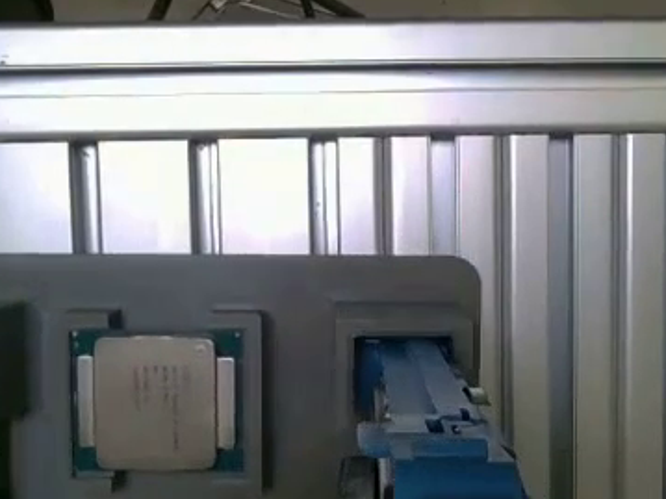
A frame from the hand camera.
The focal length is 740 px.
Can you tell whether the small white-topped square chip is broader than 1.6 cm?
Yes.

